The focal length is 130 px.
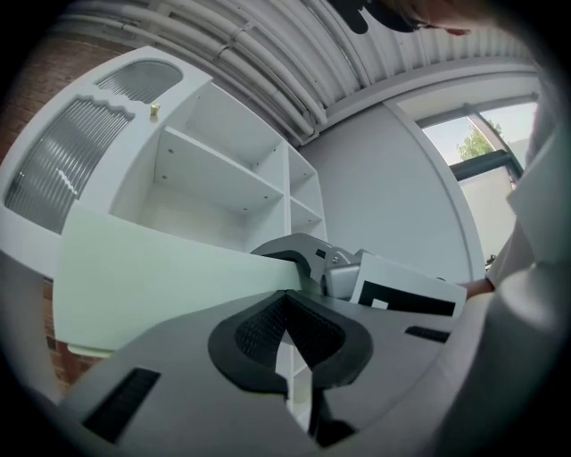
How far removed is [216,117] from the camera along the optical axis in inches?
16.61

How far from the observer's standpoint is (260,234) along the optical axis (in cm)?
48.6

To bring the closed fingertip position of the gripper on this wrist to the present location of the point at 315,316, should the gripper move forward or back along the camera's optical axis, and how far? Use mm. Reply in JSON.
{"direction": "back", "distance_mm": 44}

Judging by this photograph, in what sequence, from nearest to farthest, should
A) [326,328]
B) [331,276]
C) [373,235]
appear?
[326,328]
[331,276]
[373,235]

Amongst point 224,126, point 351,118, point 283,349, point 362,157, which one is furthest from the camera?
point 351,118

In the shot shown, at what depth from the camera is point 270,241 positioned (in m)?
0.165

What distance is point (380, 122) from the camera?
89.6cm

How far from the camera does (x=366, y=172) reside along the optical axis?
90.5 cm

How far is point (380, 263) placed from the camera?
67 millimetres

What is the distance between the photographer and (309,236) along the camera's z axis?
13.9 cm

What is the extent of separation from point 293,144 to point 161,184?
1.383 meters

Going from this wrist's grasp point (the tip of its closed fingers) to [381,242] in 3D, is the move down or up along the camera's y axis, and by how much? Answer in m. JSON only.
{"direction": "down", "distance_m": 0.046}

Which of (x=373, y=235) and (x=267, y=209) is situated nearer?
(x=267, y=209)

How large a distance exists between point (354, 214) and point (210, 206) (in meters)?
0.889

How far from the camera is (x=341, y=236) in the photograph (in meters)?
0.923

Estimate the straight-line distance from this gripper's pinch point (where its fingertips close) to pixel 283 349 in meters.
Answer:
0.371

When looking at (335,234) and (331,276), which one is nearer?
(331,276)

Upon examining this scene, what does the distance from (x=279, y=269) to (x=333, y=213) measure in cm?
98.2

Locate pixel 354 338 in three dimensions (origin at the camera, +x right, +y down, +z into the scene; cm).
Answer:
(2.7, 4.4, 4.0)

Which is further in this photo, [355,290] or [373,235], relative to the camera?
[373,235]

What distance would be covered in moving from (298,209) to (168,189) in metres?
0.492

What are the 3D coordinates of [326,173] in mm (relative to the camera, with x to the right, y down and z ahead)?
(370, -480, 1145)

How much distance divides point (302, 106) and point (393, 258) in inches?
63.98

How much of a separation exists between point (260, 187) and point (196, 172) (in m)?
0.196

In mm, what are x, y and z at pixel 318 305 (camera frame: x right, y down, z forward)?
(20, 48, 73)

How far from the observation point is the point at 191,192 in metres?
0.406

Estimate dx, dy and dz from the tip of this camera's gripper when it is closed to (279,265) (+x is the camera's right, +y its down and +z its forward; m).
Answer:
(-0.013, -0.021, -0.001)
